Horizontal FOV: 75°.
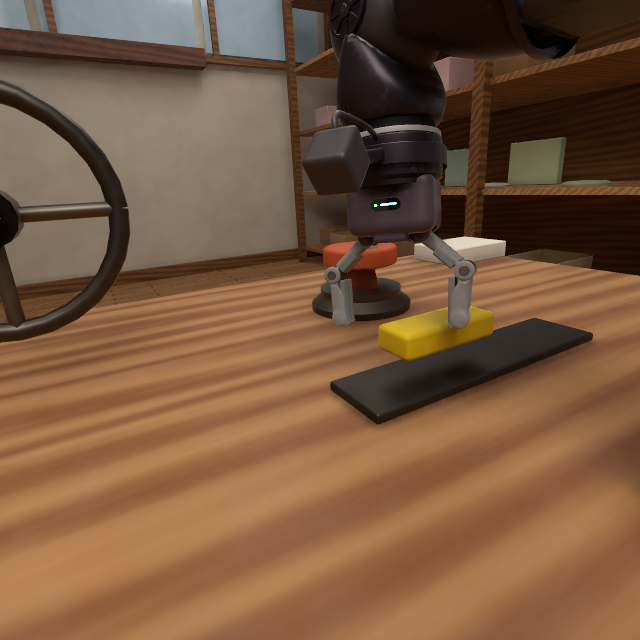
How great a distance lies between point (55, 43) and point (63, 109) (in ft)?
1.610

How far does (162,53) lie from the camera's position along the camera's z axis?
3680 mm

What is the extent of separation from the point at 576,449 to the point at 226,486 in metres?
0.198

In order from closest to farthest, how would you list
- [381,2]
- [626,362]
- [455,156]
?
1. [381,2]
2. [626,362]
3. [455,156]

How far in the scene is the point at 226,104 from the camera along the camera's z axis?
166.83 inches

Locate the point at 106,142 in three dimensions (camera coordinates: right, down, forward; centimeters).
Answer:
(-196.6, -163.4, 380.5)

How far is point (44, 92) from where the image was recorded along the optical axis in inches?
137.67

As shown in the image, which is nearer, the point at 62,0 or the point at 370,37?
the point at 370,37

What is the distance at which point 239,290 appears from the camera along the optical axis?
2.091ft

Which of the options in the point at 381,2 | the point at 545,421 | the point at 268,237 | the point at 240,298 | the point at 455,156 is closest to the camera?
the point at 381,2

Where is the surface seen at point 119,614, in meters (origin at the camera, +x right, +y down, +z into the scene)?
(-0.076, 0.112, 0.158)

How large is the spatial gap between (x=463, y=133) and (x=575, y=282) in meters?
3.595

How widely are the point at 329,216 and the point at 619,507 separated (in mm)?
5158

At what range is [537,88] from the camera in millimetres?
2519

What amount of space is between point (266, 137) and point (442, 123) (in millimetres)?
1863

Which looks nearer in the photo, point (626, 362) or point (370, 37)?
point (370, 37)

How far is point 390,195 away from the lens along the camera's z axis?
261 mm

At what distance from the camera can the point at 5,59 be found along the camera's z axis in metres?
3.325

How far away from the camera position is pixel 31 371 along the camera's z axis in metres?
0.382

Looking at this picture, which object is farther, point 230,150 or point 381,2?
point 230,150

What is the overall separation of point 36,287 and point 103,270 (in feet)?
13.690

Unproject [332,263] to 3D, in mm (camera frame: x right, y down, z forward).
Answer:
(15, -66, 482)

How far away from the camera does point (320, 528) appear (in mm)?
192
